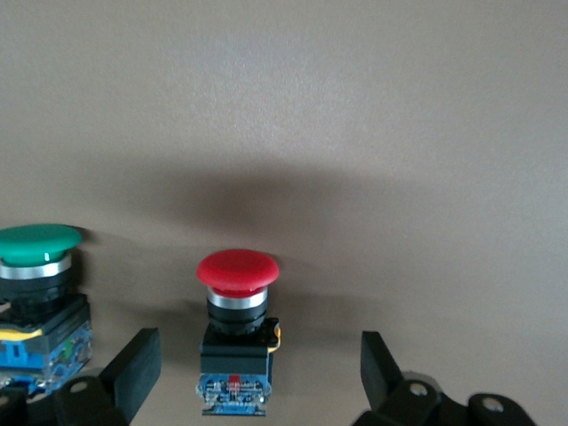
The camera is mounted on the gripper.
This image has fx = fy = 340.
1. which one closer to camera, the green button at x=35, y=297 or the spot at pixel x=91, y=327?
green button at x=35, y=297
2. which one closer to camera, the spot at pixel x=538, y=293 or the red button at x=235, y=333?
red button at x=235, y=333
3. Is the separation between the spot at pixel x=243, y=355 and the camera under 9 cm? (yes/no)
No
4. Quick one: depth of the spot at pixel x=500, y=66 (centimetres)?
17
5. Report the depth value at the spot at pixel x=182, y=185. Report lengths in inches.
7
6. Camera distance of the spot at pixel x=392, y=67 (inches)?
7
